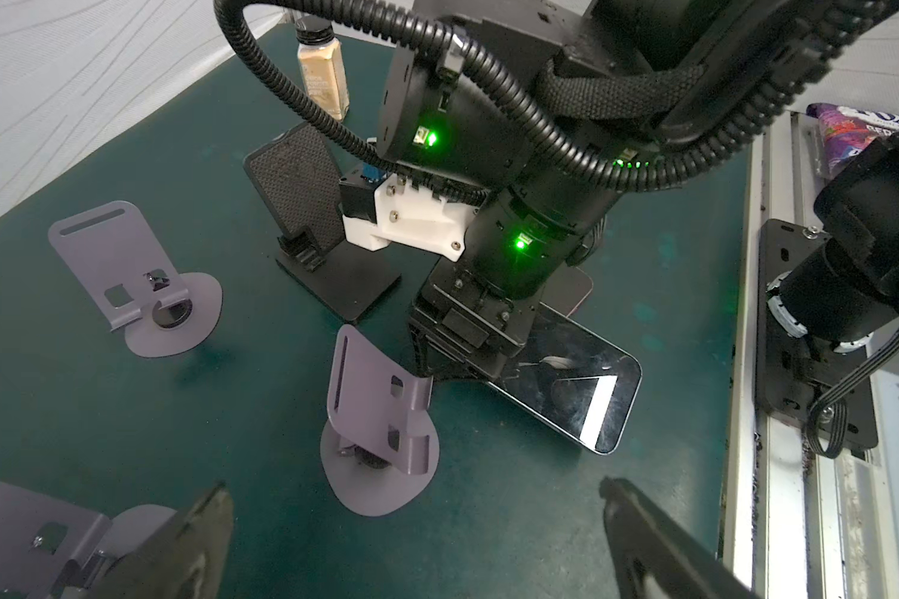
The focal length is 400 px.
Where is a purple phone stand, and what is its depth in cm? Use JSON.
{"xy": [376, 423], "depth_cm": 22.6}
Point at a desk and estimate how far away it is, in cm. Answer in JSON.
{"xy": [34, 397], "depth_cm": 32.7}
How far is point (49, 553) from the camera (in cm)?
20.5
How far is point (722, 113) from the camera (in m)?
0.14
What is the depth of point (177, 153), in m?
0.50
